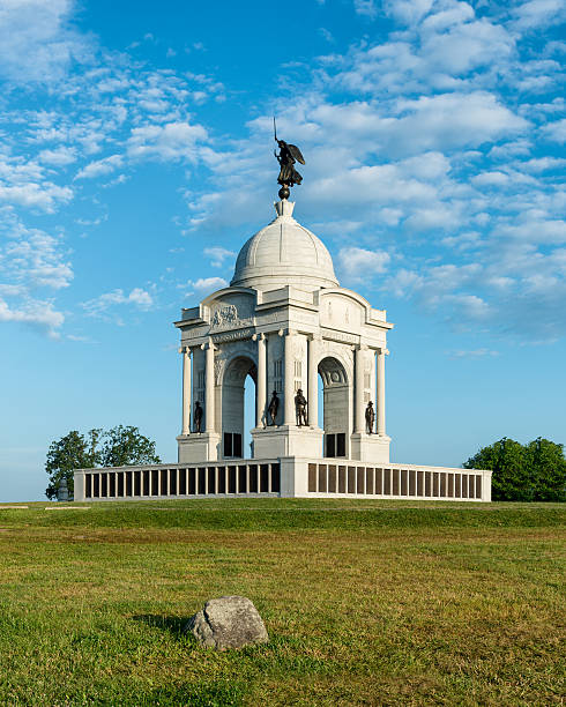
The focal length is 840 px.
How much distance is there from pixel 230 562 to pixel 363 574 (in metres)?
3.65

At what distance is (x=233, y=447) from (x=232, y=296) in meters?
12.2

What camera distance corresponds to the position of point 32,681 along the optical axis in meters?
8.86

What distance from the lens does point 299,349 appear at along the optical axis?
60844mm

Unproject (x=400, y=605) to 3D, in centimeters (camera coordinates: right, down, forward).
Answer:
(175, 378, 1255)

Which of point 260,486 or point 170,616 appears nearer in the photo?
point 170,616

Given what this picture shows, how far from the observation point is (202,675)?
8.98 m

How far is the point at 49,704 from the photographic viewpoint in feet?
26.9

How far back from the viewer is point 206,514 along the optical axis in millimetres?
35438

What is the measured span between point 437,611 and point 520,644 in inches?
74.2

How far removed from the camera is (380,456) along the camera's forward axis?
6612 cm

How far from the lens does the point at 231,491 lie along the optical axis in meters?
56.5

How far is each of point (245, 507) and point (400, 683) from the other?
3239 cm

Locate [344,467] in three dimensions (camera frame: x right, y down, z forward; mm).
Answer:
(4112, 7570, 55781)

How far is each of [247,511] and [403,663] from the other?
27322 millimetres

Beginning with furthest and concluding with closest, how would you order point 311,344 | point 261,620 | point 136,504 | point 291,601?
point 311,344, point 136,504, point 291,601, point 261,620

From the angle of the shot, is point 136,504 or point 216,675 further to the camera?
point 136,504

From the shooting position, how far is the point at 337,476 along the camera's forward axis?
55344 mm

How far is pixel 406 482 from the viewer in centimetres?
5903

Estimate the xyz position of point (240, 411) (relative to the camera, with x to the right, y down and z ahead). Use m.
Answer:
(-3.41, 4.71, 67.75)

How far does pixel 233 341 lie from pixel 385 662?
5558cm

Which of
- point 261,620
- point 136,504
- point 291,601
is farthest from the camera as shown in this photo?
point 136,504

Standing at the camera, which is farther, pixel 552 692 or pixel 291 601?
pixel 291 601
